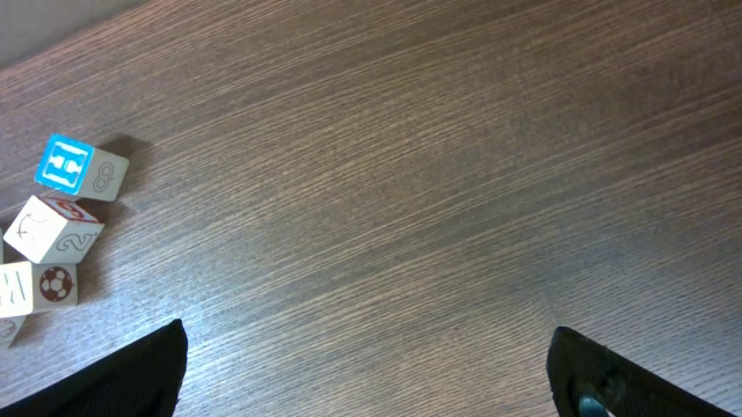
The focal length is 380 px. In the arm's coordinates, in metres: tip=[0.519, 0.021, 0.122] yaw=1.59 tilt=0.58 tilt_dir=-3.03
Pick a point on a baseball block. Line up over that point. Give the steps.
Baseball block: pixel (37, 285)
Going straight down, the gripper lands at: (380, 298)
Gap right in the image ≈ -0.195 m
Gap up in the image ≈ 0.006 m
Image right, in the arm's axes = (cos(yaw), sin(yaw)) = (cos(1.59), sin(1.59)) = (-0.019, 1.000)
Image up, in the arm's axes = (-sin(yaw), cos(yaw)) = (-1.000, -0.019)
Move = gap right × image right + gap up × image up = -0.195 × (-0.019, 1.000) + 0.006 × (-1.000, -0.019) = (-0.002, -0.195) m
Goal = tip + move = (0.519, 0.021) + (-0.002, -0.195) = (0.517, -0.174) m
Length of the move = √((-0.002)² + (-0.195)²) = 0.195 m
Lined up before the move (within 0.02 m)? 0.195 ≥ 0.02, so no
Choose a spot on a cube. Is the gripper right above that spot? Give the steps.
Cube: pixel (81, 169)
Going straight down, the gripper lands at: (380, 298)
Gap right in the image ≈ -0.173 m
Gap up in the image ≈ 0.072 m
Image right, in the arm's axes = (cos(yaw), sin(yaw)) = (cos(1.59), sin(1.59)) = (-0.019, 1.000)
Image up, in the arm's axes = (-sin(yaw), cos(yaw)) = (-1.000, -0.019)
Move = gap right × image right + gap up × image up = -0.173 × (-0.019, 1.000) + 0.072 × (-1.000, -0.019) = (-0.069, -0.174) m
Goal = tip + move = (0.519, 0.021) + (-0.069, -0.174) = (0.450, -0.153) m
Length of the move = √((-0.069)² + (-0.174)²) = 0.187 m
Lined up (within 0.02 m)? 0.187 ≥ 0.02, so no
